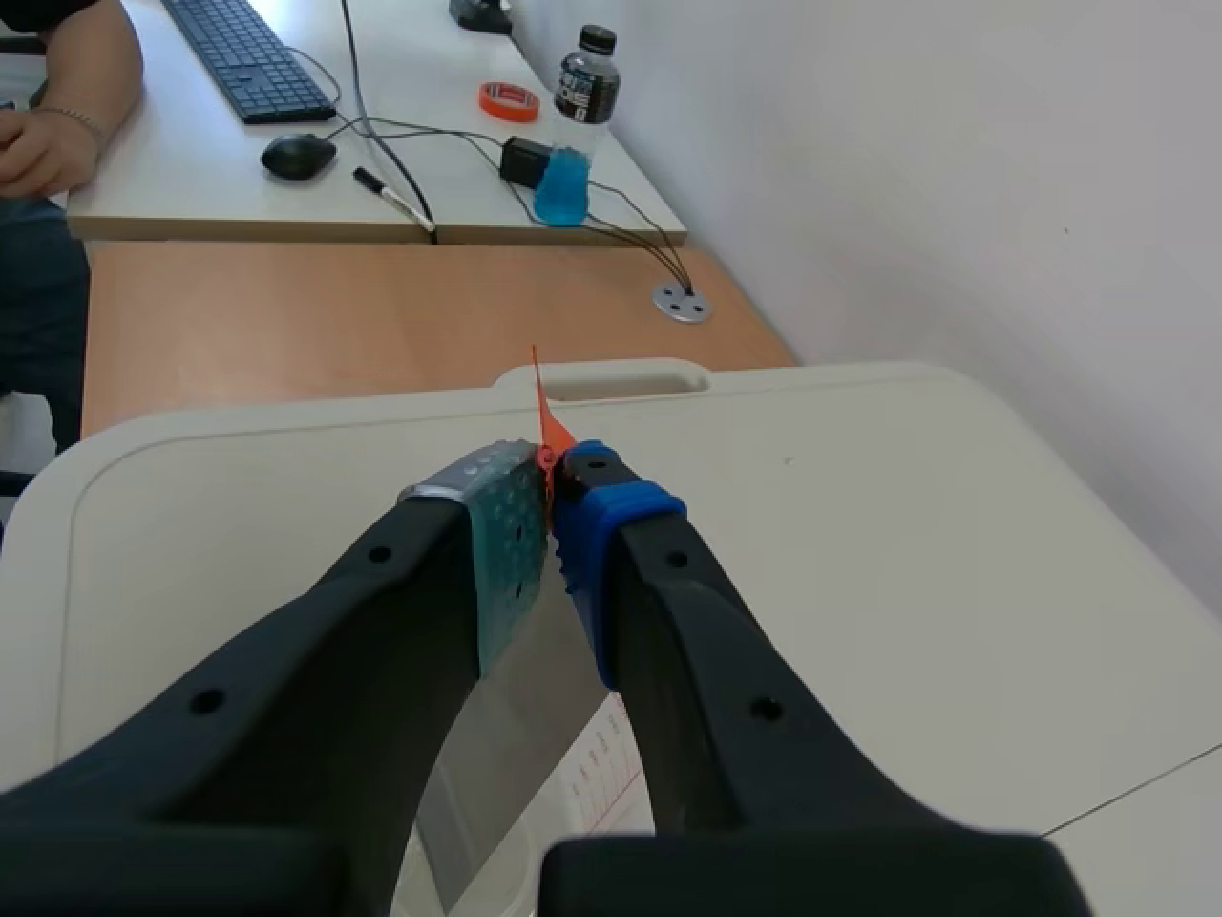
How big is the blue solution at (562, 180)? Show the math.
Physical size ≈ 9.0 cm
Endpoints: (560, 226), (564, 148)
Apparent size = sqrt((564 - 560)^2 + (226 - 148)^2) = 78 px
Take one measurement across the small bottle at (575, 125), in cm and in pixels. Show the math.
Physical size ≈ 5.5 cm
Endpoints: (558, 121), (605, 132)
Apparent size = sqrt((605 - 558)^2 + (132 - 121)^2) = 48 px
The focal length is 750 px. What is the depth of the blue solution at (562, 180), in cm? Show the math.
Distance from the camera = focal length * physical size / apparent size = 750 * 9.0 / 78 = 86.5 cm
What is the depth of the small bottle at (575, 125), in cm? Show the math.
Distance from the camera = focal length * physical size / apparent size = 750 * 5.5 / 48 = 85.9 cm
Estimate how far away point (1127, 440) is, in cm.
56.1
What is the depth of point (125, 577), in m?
0.27
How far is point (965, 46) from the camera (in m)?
0.62
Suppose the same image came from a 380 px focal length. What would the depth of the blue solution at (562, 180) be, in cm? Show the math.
Distance from the camera = focal length * physical size / apparent size = 380 * 9.0 / 78 = 43.8 cm
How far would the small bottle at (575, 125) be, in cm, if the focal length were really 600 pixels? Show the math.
Distance from the camera = focal length * physical size / apparent size = 600 * 5.5 / 48 = 68.8 cm
